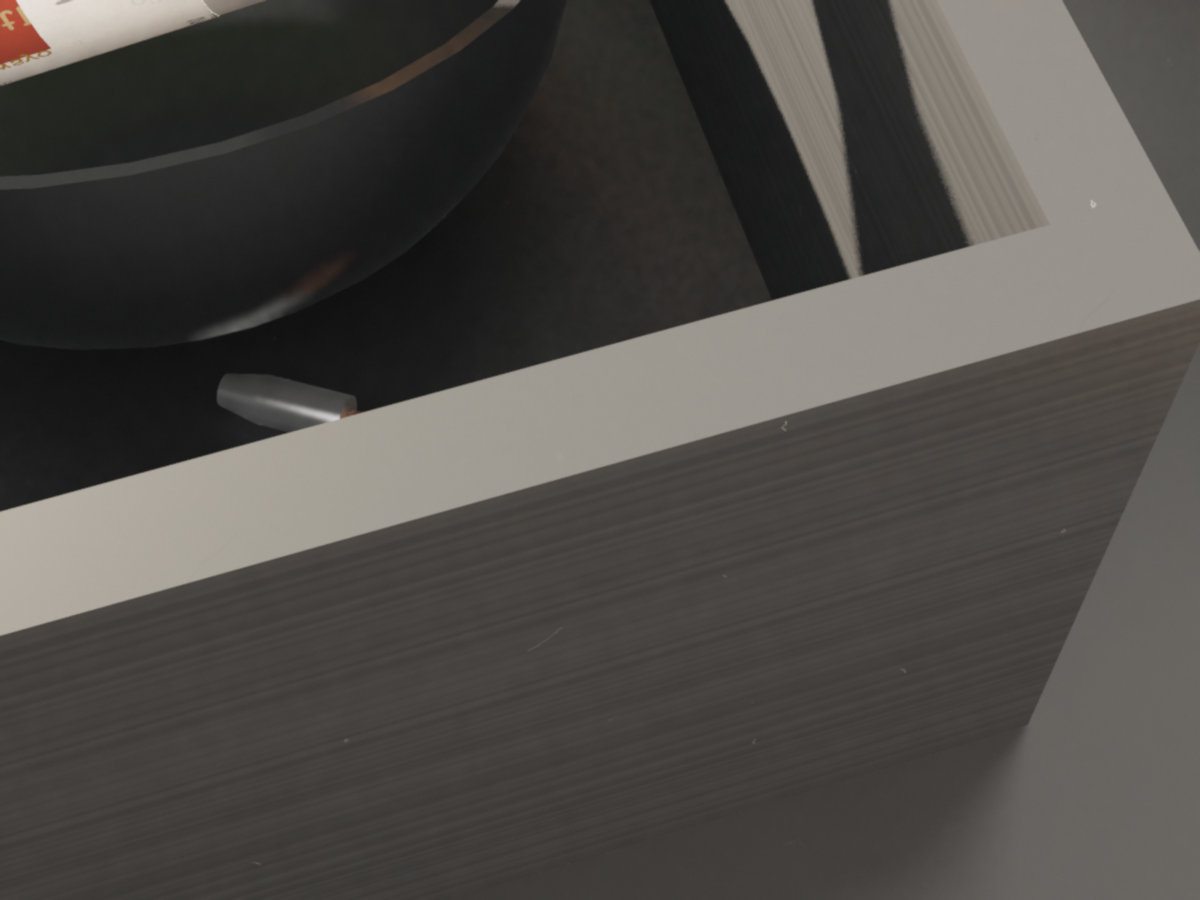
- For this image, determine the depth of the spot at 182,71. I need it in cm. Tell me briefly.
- Estimated at 35.3 cm.
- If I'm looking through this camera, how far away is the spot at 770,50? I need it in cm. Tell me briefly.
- Somewhere near 28.3 cm.
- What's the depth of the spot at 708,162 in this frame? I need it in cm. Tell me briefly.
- 34.3 cm, roughly.
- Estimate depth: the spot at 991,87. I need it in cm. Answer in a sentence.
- The camera is 20.1 cm from the spot at 991,87.
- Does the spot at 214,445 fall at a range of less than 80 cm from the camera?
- yes
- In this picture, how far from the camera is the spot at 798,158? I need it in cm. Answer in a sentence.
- I'd estimate 28.4 cm.
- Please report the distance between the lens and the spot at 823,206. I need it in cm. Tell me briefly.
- 27.8 cm from the camera.
